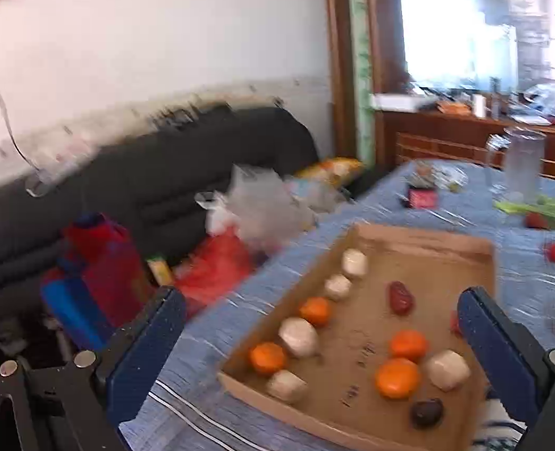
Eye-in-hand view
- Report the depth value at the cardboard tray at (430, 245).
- 40 centimetres
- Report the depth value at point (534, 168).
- 43 centimetres
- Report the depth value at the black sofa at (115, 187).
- 95 centimetres
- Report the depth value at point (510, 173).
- 46 centimetres
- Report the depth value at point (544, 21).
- 68 centimetres
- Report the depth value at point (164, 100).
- 120 centimetres
